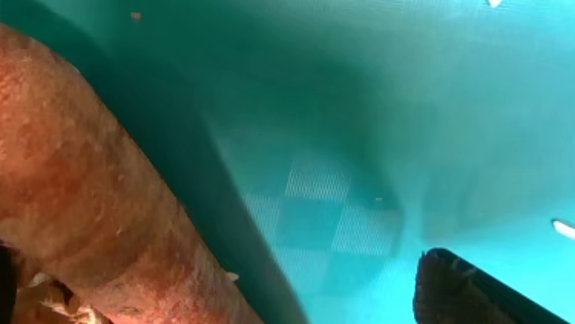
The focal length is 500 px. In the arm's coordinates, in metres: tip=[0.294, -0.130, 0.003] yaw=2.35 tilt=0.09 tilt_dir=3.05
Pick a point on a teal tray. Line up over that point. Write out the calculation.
Teal tray: pixel (371, 6)
Spot straight below the gripper: (213, 269)
Offset right in the image ≈ 0.028 m
Offset up in the image ≈ 0.048 m
Image right, in the arm's axes = (cos(yaw), sin(yaw)) = (cos(2.35), sin(2.35)) = (-0.703, 0.711)
Image up, in the arm's axes = (-sin(yaw), cos(yaw)) = (-0.711, -0.703)
Move = offset right * image right + offset up * image up = 0.028 * (-0.703, 0.711) + 0.048 * (-0.711, -0.703) = (-0.054, -0.014) m
Goal = tip + move = (0.294, -0.130) + (-0.054, -0.014) = (0.240, -0.144) m
Length of the move = sqrt((-0.054)^2 + (-0.014)^2) = 0.056 m
Already lined up (within 0.02 m)? 0.056 >= 0.02, so no
